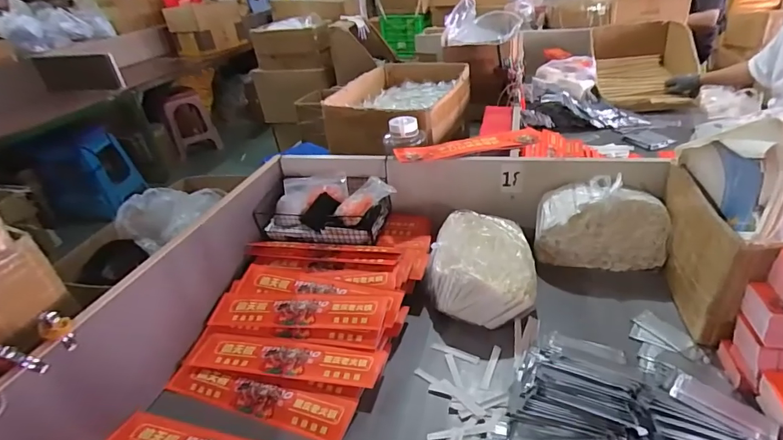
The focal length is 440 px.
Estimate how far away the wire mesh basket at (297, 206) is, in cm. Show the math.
Edges: (275, 207), (390, 212)
Actual size ≈ 26.3 cm
Apparent size = √((390 - 275)² + (212 - 207)²) = 115 px
Distance from the camera = focal length · actual size / apparent size = 440 · 26.3 / 115 = 100.6 cm
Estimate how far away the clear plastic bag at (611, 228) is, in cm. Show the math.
Edges: (536, 224), (671, 224)
Actual size ≈ 28.5 cm
Apparent size = 671 - 536 = 135 px
Distance from the camera = focal length · actual size / apparent size = 440 · 28.5 / 135 = 92.9 cm
